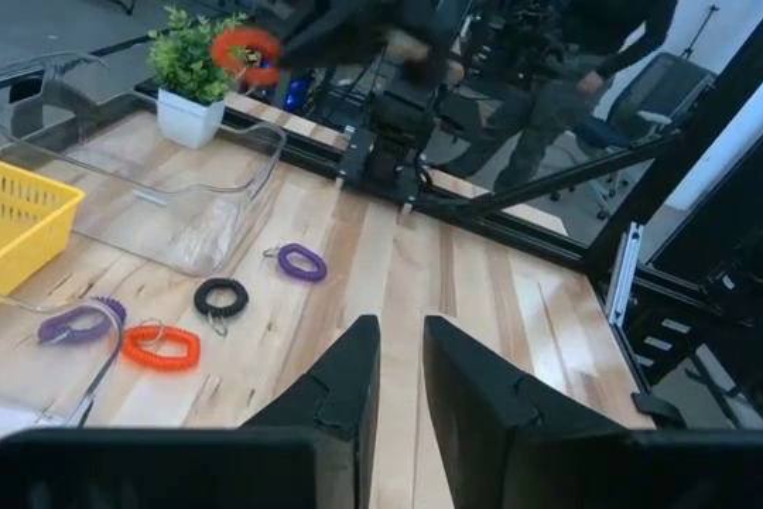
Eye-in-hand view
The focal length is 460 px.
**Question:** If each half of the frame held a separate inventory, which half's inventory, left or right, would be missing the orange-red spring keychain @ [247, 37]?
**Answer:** right

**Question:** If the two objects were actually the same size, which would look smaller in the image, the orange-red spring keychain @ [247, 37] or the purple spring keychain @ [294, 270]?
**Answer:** the purple spring keychain

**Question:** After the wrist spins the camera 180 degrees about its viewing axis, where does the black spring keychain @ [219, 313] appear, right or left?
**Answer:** right

